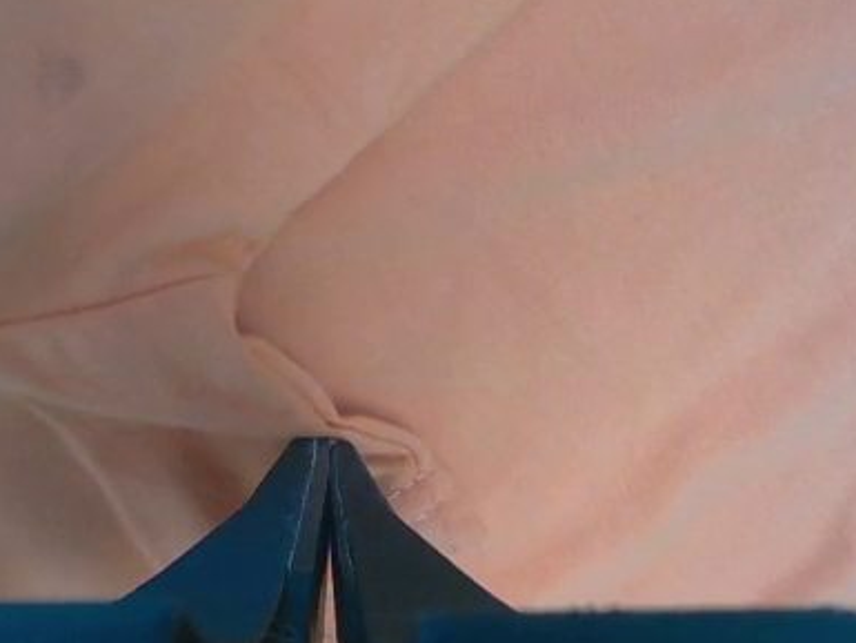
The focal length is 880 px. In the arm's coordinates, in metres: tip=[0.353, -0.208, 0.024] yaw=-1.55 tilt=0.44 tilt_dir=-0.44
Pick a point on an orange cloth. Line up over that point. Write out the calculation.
Orange cloth: at (588, 163)
Where the gripper would land: (323, 456)
Gap right in the picture: about 0.045 m
Gap up in the picture: about 0.046 m
Picture right, in the arm's axes = (cos(yaw), sin(yaw)) = (cos(-1.55), sin(-1.55)) = (0.021, -1.000)
Picture up, in the arm's axes = (-sin(yaw), cos(yaw)) = (1.000, 0.021)
Move = gap right * picture right + gap up * picture up = 0.045 * (0.021, -1.000) + 0.046 * (1.000, 0.021) = (0.047, -0.044) m
Target = tip + move = (0.353, -0.208) + (0.047, -0.044) = (0.400, -0.252) m
Length of the move = sqrt(0.047^2 + (-0.044)^2) = 0.064 m
Lined up to begin with (within 0.02 m)? 0.064 >= 0.02, so no
